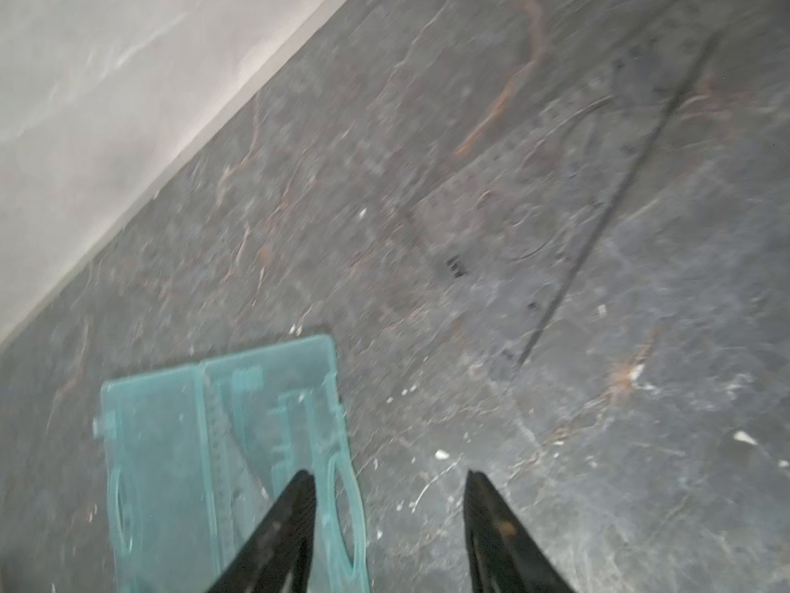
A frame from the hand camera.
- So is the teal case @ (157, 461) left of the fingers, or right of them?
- Left
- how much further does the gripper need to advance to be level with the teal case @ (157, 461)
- 174 millimeters
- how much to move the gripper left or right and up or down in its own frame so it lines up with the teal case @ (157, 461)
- 248 millimeters to the left, 211 millimeters down
